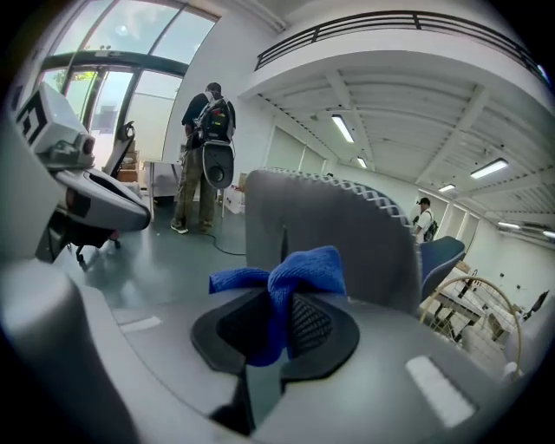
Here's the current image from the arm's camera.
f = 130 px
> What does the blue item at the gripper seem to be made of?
It seems to be made of soft fabric.
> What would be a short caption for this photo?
Gripper view of a bright workshop
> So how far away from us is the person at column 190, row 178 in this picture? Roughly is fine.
I'd estimate 1154 millimeters.
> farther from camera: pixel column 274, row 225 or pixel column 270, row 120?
The farther one is pixel column 270, row 120.
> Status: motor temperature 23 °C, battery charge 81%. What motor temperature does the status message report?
23 °C
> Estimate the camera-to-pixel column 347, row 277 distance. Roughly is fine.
The camera is 133 millimeters from pixel column 347, row 277.
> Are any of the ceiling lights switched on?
Yes, several are lit.
